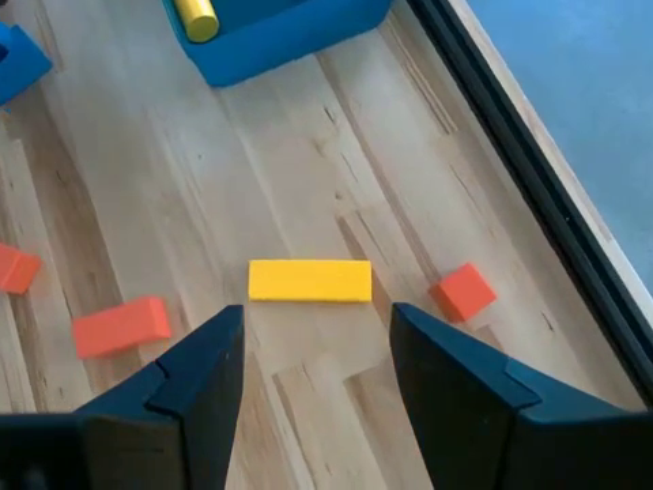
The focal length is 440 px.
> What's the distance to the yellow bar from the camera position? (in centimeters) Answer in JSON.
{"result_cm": 32.5}
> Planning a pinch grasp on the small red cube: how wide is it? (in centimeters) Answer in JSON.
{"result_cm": 3.6}
